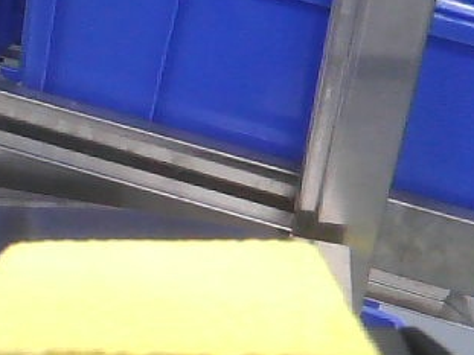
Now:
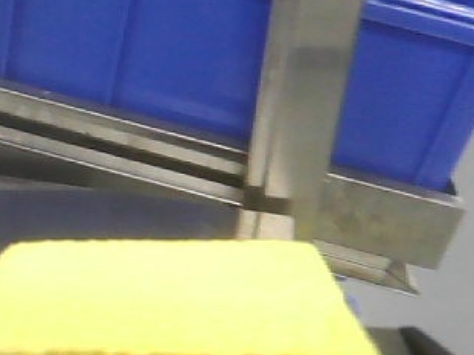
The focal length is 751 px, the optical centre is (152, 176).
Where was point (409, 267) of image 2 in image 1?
[470, 299]
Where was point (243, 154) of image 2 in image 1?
[294, 176]
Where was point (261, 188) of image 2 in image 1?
[314, 212]
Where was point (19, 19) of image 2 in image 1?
[60, 29]
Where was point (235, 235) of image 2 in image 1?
hidden
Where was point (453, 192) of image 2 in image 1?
out of view
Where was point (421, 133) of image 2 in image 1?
out of view
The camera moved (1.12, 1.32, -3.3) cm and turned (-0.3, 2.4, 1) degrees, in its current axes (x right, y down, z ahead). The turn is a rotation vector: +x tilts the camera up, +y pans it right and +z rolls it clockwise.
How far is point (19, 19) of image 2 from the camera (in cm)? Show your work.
Same point in image 1: (60, 29)
Lens distortion: small
With the camera's turn undone = (60, 29) rotated by (0.3, -2.4, -1) degrees = (25, 26)
Disparity in y = 26 - 19 = 7 px, too small to triangulate
Estimated depth ≈ 67.1 cm
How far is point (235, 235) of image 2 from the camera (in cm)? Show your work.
Same point in image 1: hidden, so can't triangulate
Estimated depth ≈ 58.7 cm
